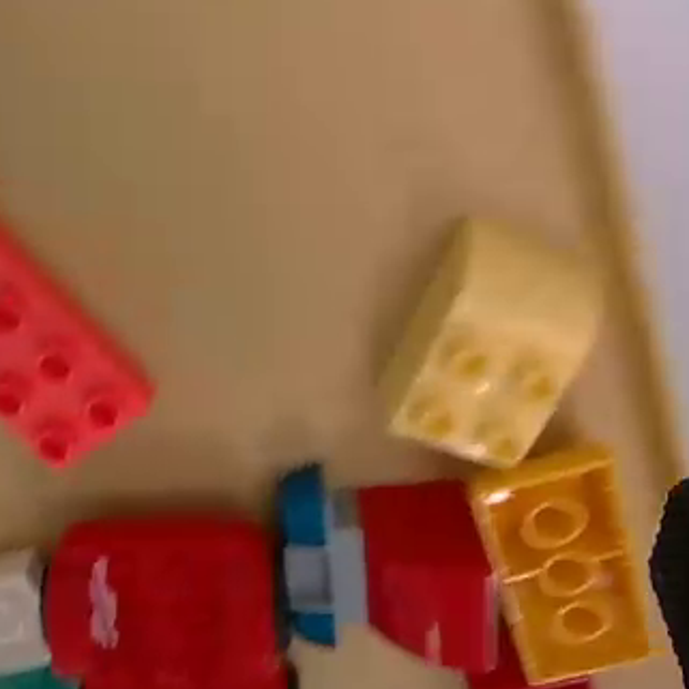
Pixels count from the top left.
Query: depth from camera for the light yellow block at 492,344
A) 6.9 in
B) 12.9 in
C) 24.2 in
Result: A)
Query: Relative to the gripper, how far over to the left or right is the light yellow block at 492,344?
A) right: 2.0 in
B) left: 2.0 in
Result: A)
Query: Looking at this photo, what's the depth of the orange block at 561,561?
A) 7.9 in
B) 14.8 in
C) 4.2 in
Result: A)
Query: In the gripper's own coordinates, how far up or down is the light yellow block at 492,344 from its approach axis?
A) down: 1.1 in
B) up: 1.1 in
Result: A)
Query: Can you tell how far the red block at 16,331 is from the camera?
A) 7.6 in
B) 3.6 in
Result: A)
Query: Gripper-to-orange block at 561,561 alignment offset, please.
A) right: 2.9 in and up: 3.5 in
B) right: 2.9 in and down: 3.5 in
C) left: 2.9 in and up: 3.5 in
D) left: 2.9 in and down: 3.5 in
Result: B)
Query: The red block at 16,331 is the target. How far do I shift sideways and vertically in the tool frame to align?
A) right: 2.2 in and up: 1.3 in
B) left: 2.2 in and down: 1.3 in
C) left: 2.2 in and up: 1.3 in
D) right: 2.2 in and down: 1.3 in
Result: B)
